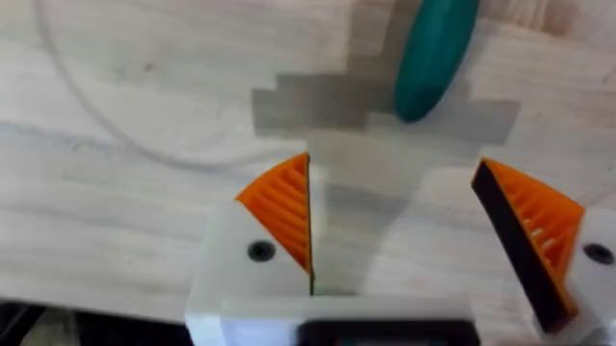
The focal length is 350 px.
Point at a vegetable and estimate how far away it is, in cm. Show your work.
Position in the image: (435, 56)
Edge pixels: (404, 49), (458, 67)
Size in pixels = sqrt((458 - 404)^2 + (67 - 49)^2) = 57 px
Physical size ≈ 3.3 cm
Distance from the camera = focal length * physical size / size in pixels = 350 * 3.3 / 57 = 20.3 cm
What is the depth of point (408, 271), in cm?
31.5
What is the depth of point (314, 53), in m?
0.231
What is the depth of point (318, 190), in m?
0.279
